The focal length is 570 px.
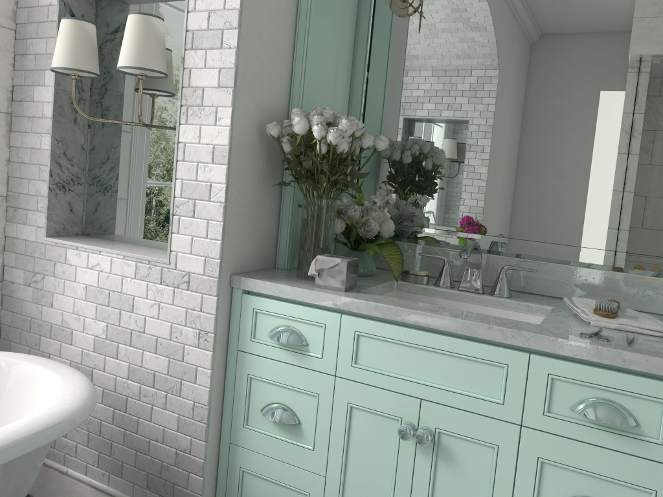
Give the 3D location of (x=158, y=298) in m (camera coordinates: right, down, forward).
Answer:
(-0.65, 0.28, 2.16)

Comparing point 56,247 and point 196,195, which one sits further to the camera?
point 56,247

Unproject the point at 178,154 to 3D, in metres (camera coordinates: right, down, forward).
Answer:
(-0.56, -0.25, 2.10)

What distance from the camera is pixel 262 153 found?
2183mm

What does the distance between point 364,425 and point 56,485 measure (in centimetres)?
150

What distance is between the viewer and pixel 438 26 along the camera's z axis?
2456 millimetres

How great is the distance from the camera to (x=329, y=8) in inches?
94.0

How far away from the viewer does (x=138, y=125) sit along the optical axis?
240 cm

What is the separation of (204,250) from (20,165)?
1.08 metres

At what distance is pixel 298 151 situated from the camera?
2.07m

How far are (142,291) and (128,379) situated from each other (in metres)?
0.36

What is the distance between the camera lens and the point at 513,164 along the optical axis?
233 cm

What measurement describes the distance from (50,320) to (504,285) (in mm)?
1879

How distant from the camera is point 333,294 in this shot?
1.91 meters

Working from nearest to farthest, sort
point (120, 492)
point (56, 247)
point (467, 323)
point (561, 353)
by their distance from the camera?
point (561, 353)
point (467, 323)
point (120, 492)
point (56, 247)

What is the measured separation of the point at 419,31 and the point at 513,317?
4.19 feet

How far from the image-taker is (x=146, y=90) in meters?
2.41

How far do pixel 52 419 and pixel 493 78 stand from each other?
2002mm

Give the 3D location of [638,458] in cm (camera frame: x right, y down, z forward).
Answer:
(80, 61, 151)

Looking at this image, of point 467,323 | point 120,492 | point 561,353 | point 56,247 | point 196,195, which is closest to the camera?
point 561,353

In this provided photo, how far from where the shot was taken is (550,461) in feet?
5.27

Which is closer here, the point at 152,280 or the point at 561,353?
the point at 561,353
